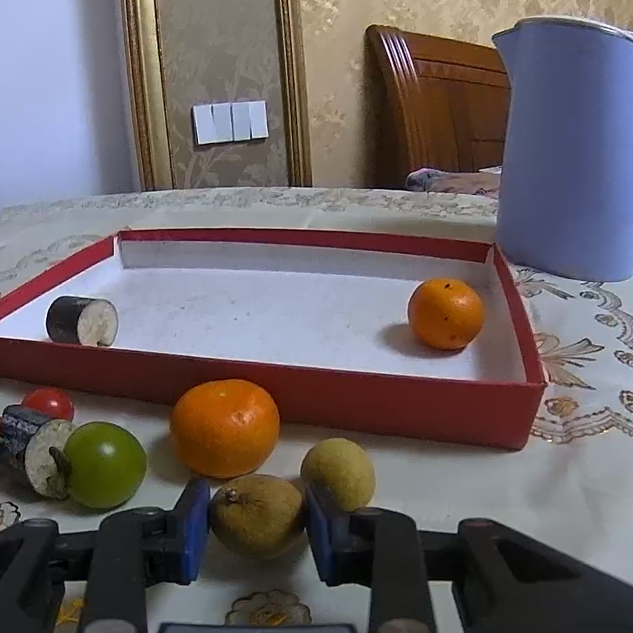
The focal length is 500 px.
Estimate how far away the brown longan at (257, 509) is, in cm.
14.3
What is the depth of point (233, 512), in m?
0.132
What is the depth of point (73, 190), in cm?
104.9
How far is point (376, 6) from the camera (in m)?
1.082
